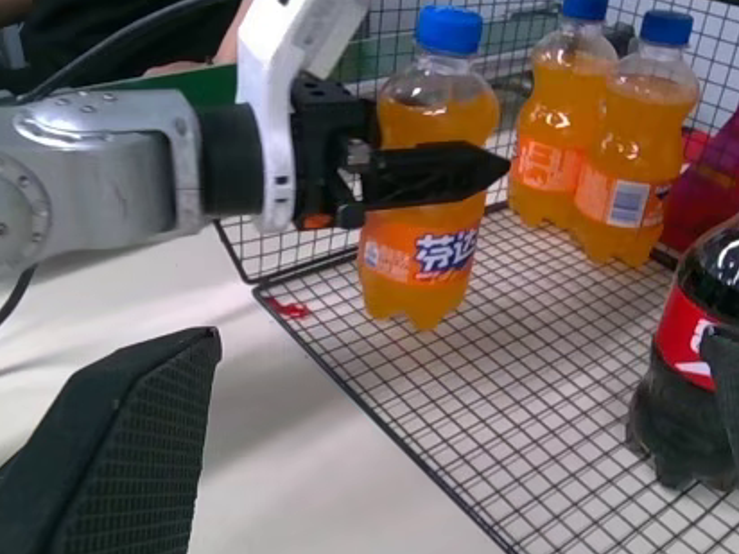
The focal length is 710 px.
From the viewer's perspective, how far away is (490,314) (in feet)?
1.40

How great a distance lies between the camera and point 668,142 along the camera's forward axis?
425mm

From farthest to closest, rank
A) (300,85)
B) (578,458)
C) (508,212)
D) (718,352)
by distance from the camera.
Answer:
(508,212), (578,458), (300,85), (718,352)

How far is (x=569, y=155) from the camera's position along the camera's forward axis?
0.48 m

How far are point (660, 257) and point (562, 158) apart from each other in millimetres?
98

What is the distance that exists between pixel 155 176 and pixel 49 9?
81.6 cm

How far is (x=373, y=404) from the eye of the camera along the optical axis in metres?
0.36

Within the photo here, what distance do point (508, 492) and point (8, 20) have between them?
36.69 inches

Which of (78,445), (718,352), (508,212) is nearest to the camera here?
(78,445)

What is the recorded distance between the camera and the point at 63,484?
63mm

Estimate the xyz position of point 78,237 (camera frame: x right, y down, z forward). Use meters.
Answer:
(-0.104, -0.014, 0.258)

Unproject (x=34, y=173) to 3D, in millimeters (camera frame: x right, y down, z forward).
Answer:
(-111, -34, 240)

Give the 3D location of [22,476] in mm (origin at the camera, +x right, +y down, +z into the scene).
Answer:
(-31, 18, 64)

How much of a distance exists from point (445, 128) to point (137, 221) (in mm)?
145

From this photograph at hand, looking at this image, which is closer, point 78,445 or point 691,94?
point 78,445

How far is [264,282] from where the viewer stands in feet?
1.45

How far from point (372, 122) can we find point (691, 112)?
0.22 m

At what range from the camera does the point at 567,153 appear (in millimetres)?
475

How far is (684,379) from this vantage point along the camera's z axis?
28.8 cm

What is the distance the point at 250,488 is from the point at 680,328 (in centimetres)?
19.7

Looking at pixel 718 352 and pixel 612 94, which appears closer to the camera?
pixel 718 352

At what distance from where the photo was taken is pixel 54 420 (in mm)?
71

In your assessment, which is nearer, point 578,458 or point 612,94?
point 578,458
